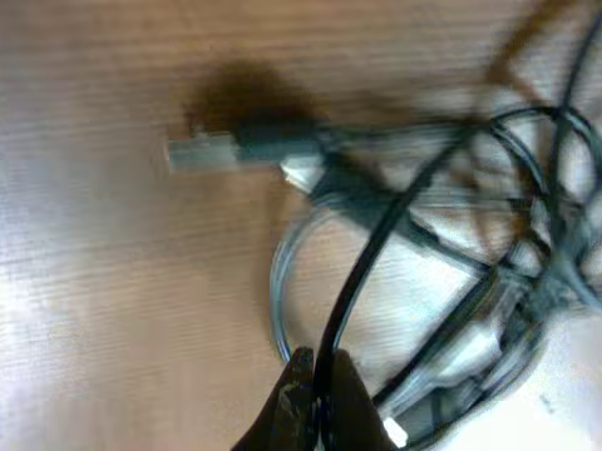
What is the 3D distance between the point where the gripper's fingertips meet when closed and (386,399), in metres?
0.069

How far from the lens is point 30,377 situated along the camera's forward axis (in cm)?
11.7

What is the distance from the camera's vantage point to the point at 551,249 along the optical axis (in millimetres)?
120

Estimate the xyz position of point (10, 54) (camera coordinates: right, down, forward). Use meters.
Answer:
(-0.051, -0.030, 0.075)

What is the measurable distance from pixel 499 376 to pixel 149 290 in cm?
13.4

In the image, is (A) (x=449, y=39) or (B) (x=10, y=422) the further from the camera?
(B) (x=10, y=422)

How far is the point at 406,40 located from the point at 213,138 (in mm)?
46

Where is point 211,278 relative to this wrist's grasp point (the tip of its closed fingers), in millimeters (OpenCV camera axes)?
(-30, -20, 14)

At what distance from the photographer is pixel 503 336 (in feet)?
0.467

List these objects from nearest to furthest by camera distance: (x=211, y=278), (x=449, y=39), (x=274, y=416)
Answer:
(x=274, y=416)
(x=449, y=39)
(x=211, y=278)

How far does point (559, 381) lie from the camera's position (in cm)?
17.2

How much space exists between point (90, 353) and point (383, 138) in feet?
0.321

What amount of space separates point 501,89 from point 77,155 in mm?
95

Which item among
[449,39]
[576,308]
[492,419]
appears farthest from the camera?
[492,419]

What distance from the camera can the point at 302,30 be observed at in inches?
3.15

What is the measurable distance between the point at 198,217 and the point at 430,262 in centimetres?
6.7

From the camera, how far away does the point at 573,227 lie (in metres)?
0.117

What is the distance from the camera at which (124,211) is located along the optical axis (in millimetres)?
95

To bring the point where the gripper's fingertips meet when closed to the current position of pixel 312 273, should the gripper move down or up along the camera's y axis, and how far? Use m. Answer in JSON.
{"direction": "up", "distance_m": 0.020}

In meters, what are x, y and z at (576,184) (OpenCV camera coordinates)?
(0.080, -0.012, 0.112)

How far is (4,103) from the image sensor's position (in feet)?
0.261

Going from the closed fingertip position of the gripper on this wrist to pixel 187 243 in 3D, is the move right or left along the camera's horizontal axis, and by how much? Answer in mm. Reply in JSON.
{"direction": "left", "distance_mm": 34}

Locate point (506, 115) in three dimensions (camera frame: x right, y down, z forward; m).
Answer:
(0.051, -0.027, 0.097)

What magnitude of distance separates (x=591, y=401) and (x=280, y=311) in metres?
0.174

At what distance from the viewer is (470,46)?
0.087 m

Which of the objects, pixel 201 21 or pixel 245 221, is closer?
pixel 201 21

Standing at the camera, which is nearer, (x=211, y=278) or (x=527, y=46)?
(x=527, y=46)
